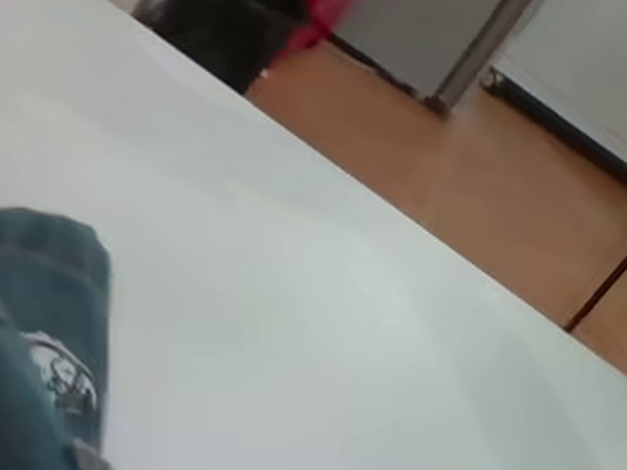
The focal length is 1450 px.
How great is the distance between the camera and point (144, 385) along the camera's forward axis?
474 millimetres

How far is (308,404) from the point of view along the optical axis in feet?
1.714

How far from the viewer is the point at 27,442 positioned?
34.3 centimetres

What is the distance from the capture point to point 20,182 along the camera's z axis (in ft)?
1.721

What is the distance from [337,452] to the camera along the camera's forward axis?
1.672 feet

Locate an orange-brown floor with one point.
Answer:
(477,172)

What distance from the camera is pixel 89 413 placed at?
16.86 inches
